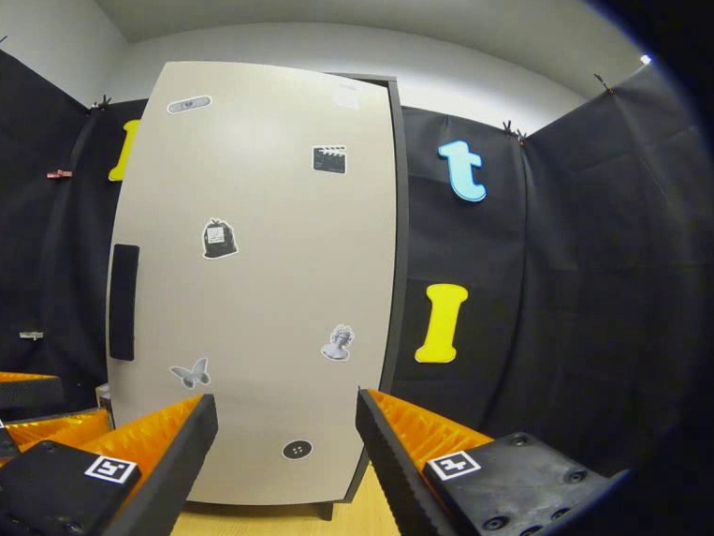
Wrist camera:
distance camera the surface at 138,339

roughly 25.9 cm

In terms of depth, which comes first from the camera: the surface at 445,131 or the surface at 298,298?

the surface at 298,298

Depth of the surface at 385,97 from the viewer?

roughly 34.3 cm

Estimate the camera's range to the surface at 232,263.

roughly 29.7 cm

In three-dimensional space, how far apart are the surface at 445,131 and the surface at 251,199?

roughly 91.0 cm

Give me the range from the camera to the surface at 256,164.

roughly 31.0 cm

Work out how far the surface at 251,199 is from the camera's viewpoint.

roughly 30.6 cm

